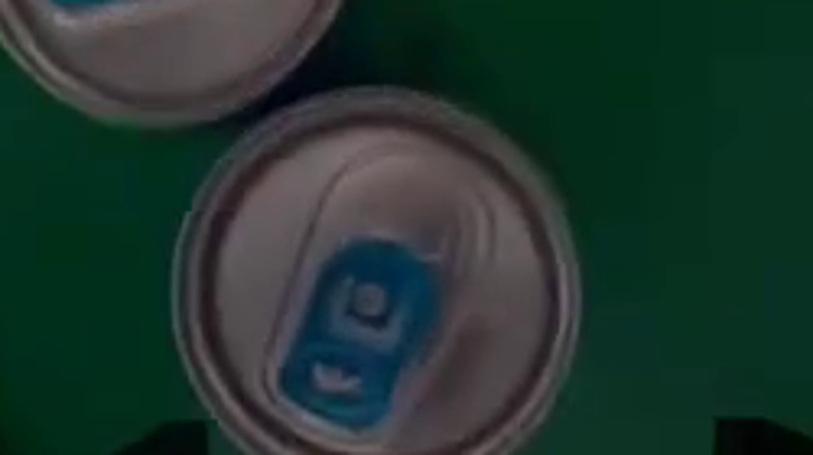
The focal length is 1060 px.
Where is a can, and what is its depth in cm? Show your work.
Location: (372, 255)
Edges: (173, 294), (580, 294)
Span in pixels = 580 − 173 = 407 px
Physical span ≈ 5.2 cm
Depth = focal length × physical span ÷ span in pixels = 1060 × 5.2 ÷ 407 = 13.5 cm
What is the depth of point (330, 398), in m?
0.134
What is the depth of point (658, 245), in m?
0.258
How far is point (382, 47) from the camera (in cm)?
26.3
